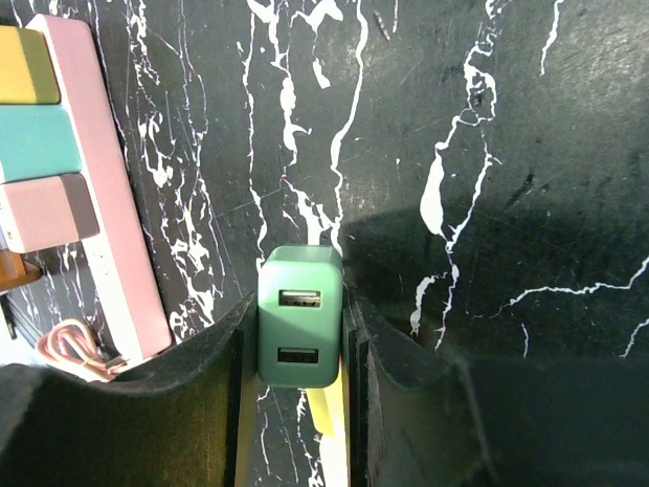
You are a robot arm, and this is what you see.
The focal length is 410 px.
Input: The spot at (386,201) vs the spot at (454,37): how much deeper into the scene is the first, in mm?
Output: 31 mm
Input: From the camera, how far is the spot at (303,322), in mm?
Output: 123 mm
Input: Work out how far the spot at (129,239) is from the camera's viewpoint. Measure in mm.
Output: 280 mm
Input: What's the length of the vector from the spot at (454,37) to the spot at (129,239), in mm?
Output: 241 mm
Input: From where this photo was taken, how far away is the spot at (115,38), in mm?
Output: 244 mm
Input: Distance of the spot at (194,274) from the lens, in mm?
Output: 261 mm
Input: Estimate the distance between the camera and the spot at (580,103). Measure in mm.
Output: 105 mm
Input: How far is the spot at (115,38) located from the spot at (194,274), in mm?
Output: 149 mm
